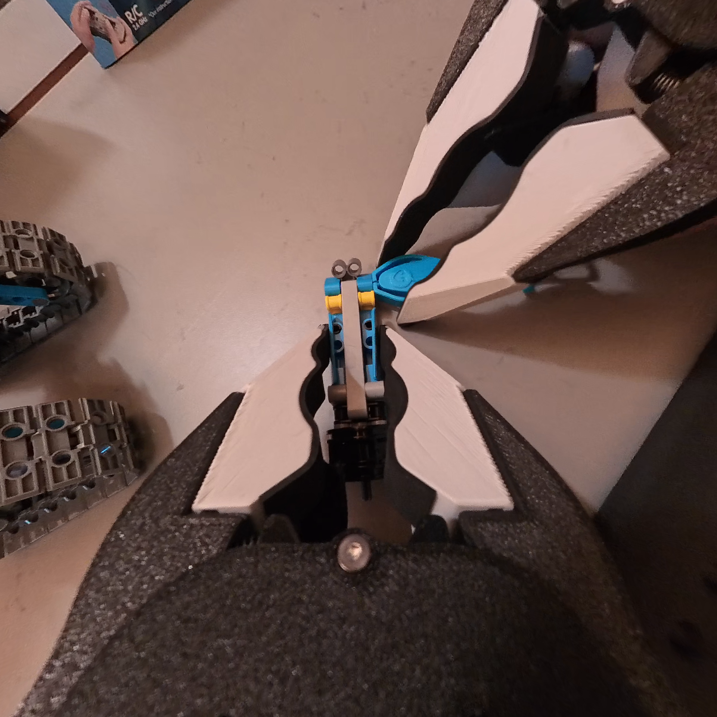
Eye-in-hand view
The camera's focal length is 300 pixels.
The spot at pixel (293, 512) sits 7cm from the camera.
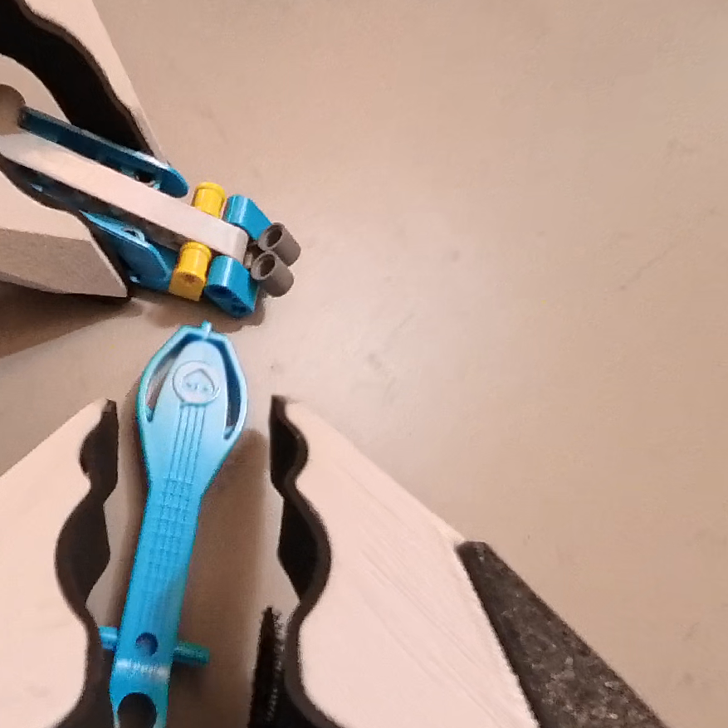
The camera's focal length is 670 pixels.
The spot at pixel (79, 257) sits 13cm from the camera.
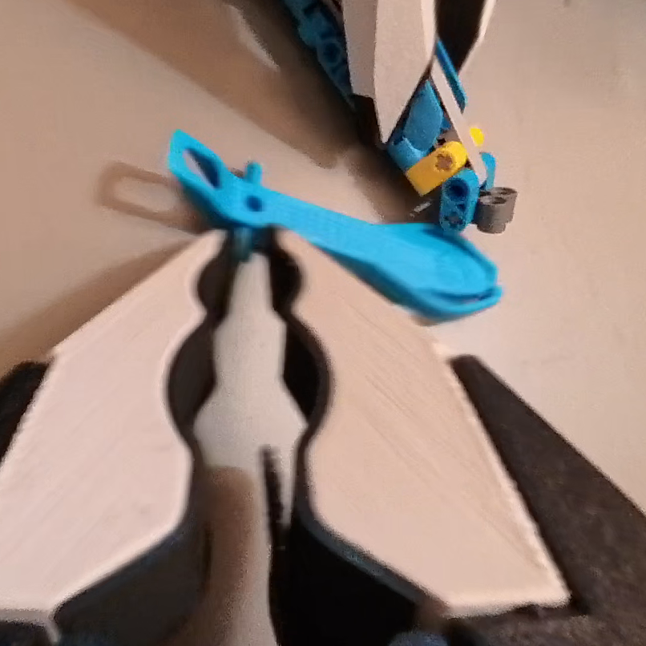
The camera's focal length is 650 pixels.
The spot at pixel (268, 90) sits 17cm from the camera.
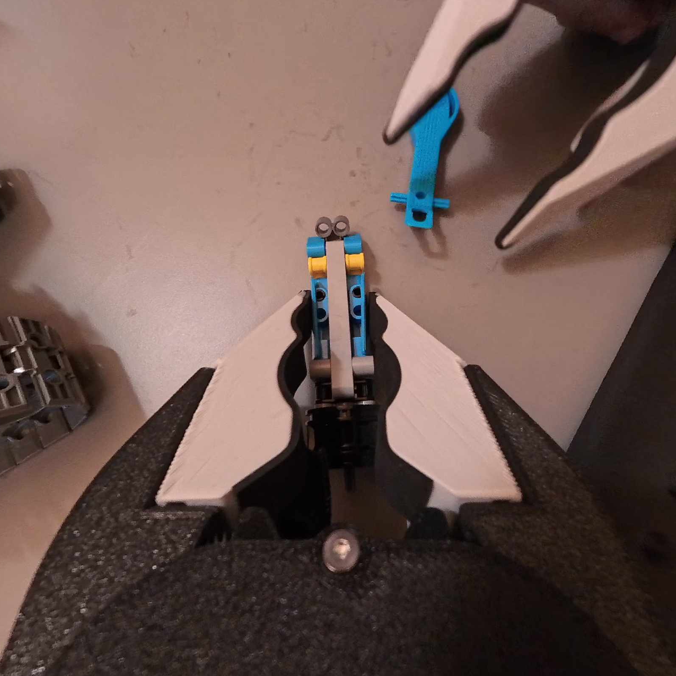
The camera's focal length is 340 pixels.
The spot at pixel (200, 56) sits 20cm from the camera.
